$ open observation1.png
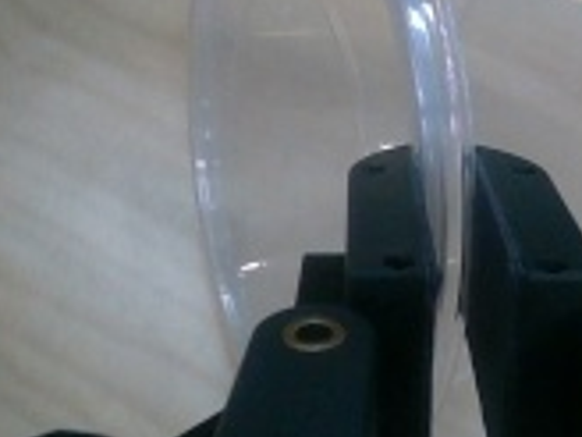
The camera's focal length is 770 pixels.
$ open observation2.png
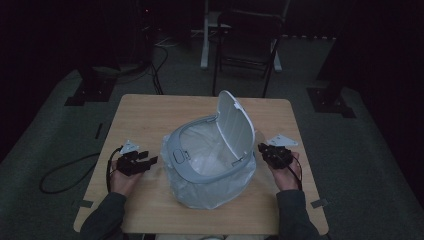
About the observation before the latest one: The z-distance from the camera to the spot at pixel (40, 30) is 25.9 centimetres.
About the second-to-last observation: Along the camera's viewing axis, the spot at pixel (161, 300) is 20.7 centimetres out.
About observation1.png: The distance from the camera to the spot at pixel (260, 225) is 20.8 centimetres.
